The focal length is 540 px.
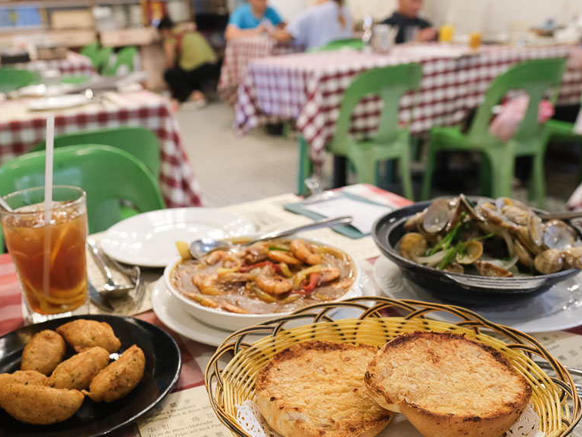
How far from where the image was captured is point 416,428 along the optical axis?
1.70 ft

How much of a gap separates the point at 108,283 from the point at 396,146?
2.44m

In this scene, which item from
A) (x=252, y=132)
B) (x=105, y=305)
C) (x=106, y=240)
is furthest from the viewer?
(x=252, y=132)

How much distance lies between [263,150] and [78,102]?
9.85ft

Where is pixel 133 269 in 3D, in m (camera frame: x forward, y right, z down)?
(0.92, -0.27, 0.09)

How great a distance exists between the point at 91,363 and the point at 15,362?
0.12m

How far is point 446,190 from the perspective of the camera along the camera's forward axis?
12.6 ft

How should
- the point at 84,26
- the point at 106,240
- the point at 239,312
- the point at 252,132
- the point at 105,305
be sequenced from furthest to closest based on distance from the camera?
the point at 84,26
the point at 252,132
the point at 106,240
the point at 105,305
the point at 239,312

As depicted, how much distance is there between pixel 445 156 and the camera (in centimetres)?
389

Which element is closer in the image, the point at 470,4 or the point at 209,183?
the point at 209,183

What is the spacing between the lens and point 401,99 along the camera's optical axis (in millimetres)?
3163

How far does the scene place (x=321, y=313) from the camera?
2.17ft

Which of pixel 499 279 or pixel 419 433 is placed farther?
pixel 499 279

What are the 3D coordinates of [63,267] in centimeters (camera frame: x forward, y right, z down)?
(81, -35, 7)

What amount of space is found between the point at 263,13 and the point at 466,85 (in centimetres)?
366

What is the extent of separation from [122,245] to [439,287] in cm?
58

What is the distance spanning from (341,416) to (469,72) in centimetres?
323

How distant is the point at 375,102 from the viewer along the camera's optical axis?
3044 millimetres

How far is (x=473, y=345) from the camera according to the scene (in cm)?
61

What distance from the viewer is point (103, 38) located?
8237 mm

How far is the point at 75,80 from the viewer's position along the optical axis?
3411 millimetres

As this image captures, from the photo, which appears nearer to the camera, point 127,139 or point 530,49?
point 127,139

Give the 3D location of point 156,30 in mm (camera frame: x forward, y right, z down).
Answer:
(8487, -2145, -2997)
